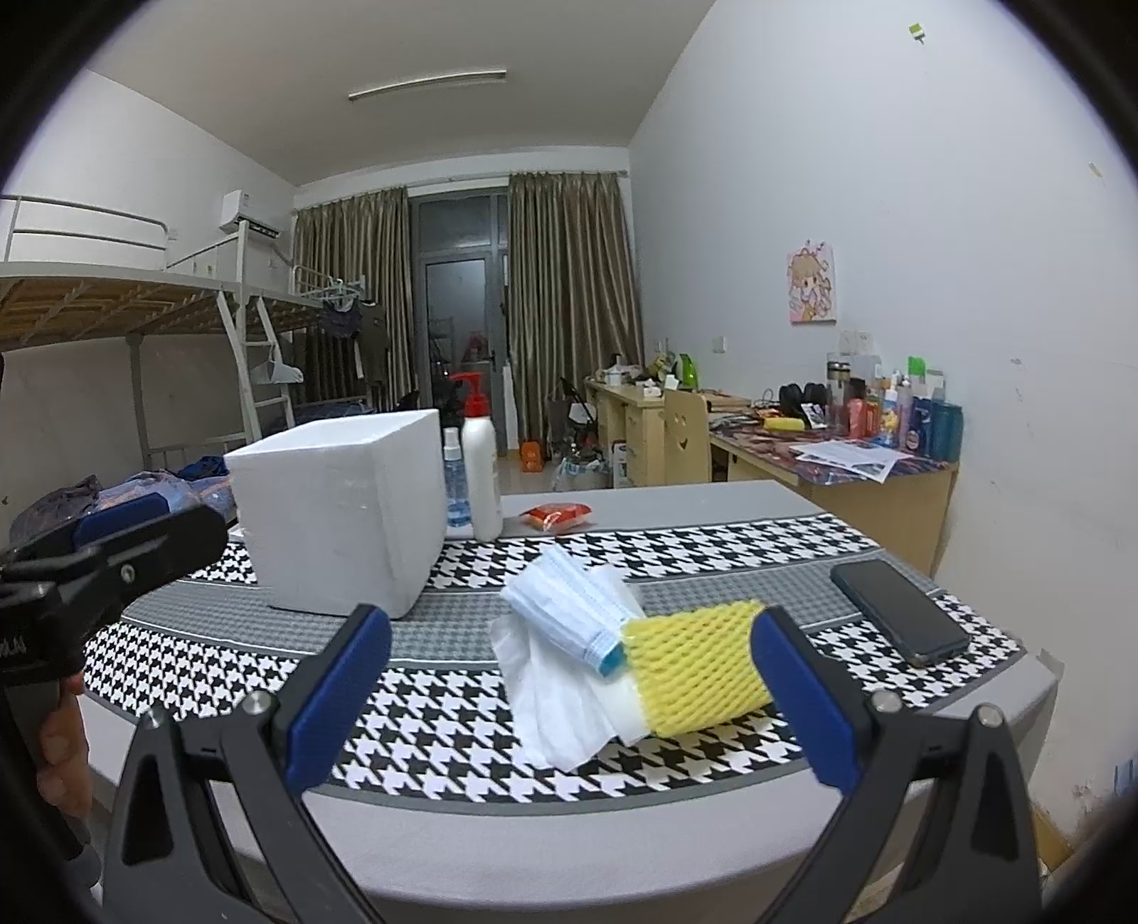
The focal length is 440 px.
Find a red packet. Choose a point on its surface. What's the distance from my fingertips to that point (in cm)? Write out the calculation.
Where the fingertips would meet: pixel (573, 604), depth ≈ 12.9 cm
Red packet: pixel (555, 516), depth ≈ 53.2 cm
Ahead = object depth - fingertip depth = 53.2 - 12.9 = 40.3 cm
Right of the fingertips ≈ -1.8 cm
Down from the fingertips ≈ 0.2 cm
Total distance = √(ahead² + right² + down²) = √(40.3² + (-1.8)² + 0.2²) = 40.3 cm
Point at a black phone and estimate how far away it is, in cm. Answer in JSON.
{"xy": [900, 612], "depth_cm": 28.6}
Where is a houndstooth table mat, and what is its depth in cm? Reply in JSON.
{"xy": [442, 718], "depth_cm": 24.4}
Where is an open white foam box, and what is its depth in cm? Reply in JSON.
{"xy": [342, 512], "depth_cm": 32.1}
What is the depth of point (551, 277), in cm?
363.5
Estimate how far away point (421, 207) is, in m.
3.459
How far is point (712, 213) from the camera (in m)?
2.041
